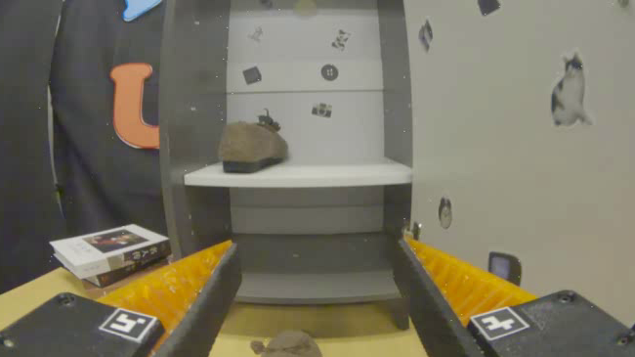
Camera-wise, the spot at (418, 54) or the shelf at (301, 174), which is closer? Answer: the spot at (418, 54)
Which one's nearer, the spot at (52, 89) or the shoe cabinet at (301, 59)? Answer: the shoe cabinet at (301, 59)
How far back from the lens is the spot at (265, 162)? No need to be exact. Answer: 53 centimetres
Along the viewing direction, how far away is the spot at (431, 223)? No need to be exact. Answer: 38 centimetres
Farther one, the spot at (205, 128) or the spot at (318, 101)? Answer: the spot at (318, 101)
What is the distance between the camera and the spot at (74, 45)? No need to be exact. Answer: 75 centimetres
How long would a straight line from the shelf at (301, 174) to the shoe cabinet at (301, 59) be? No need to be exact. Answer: 35 centimetres
